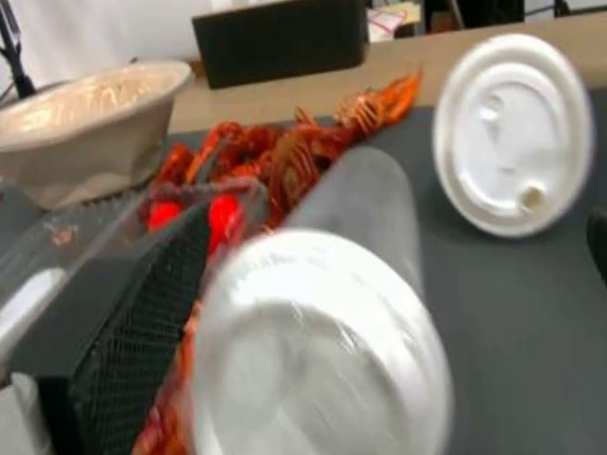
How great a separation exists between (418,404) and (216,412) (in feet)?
0.221

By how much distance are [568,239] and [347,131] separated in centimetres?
20.8

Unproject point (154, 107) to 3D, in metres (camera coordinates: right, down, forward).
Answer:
(-0.132, -0.081, 0.422)

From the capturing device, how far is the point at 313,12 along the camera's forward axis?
595 mm

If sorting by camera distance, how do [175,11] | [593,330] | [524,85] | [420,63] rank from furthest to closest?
[175,11]
[420,63]
[524,85]
[593,330]

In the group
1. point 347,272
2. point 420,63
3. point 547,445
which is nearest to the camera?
point 347,272

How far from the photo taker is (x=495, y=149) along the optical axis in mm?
254

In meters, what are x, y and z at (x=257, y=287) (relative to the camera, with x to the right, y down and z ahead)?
(-0.014, 0.014, 0.144)

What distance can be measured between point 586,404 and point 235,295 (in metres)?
0.152

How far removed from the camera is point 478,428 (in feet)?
0.628

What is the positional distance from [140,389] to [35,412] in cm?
2.0

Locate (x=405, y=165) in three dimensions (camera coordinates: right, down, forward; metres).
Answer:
(0.088, -0.039, 0.379)

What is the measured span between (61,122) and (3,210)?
0.285 ft

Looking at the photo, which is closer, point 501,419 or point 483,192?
point 501,419

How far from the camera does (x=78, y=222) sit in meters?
0.413

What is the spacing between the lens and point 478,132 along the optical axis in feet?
0.839

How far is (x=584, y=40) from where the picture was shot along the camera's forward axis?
1.635 feet

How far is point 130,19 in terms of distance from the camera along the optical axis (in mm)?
762

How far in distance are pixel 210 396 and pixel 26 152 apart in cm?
33.8

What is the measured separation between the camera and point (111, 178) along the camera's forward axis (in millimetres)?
451

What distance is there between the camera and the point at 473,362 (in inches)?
8.53

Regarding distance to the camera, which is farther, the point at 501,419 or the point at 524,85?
the point at 524,85
